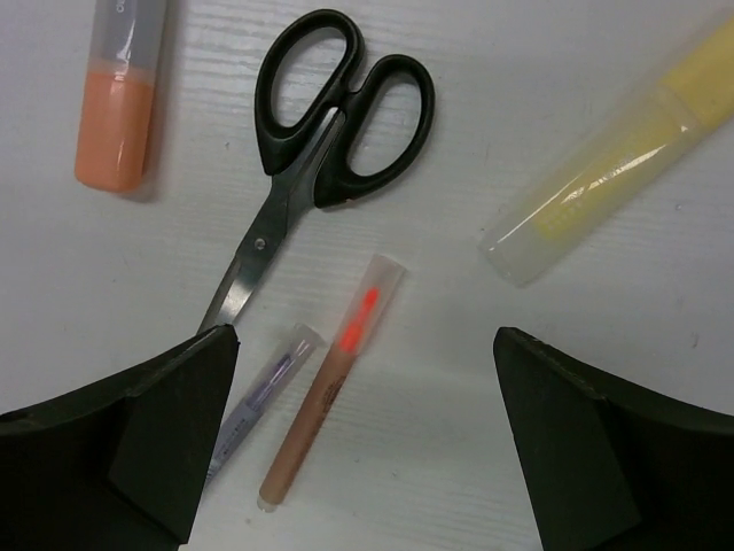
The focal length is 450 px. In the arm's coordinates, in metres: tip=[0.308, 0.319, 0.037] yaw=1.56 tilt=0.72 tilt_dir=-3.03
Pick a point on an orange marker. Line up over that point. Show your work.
Orange marker: at (383, 274)
Going straight down, the gripper lands at: (372, 315)
Gap right in the picture ~ 0.005 m
Gap up in the picture ~ 0.016 m
Picture right, in the arm's axes = (cos(yaw), sin(yaw)) = (cos(1.56), sin(1.56)) = (0.011, 1.000)
Picture up, in the arm's axes = (-sin(yaw), cos(yaw)) = (-1.000, 0.011)
Move = gap right * picture right + gap up * picture up = 0.005 * (0.011, 1.000) + 0.016 * (-1.000, 0.011) = (-0.016, 0.005) m
Target = tip + move = (0.308, 0.319) + (-0.016, 0.005) = (0.292, 0.324) m
Length of the move = sqrt((-0.016)**2 + 0.005**2) = 0.017 m
Lined up before moving (within 0.02 m)? 0.017 < 0.02, so yes
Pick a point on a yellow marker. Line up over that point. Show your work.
Yellow marker: at (689, 103)
Going straight down, the gripper lands at: (372, 315)
Gap right in the picture ~ 0.103 m
Gap up in the picture ~ 0.074 m
Picture right, in the arm's axes = (cos(yaw), sin(yaw)) = (cos(1.56), sin(1.56)) = (0.011, 1.000)
Picture up, in the arm's axes = (-sin(yaw), cos(yaw)) = (-1.000, 0.011)
Move = gap right * picture right + gap up * picture up = 0.103 * (0.011, 1.000) + 0.074 * (-1.000, 0.011) = (-0.073, 0.104) m
Target = tip + move = (0.308, 0.319) + (-0.073, 0.104) = (0.235, 0.423) m
Length of the move = sqrt((-0.073)**2 + 0.104**2) = 0.127 m
Lined up before moving (within 0.02 m)? 0.127 >= 0.02, so no
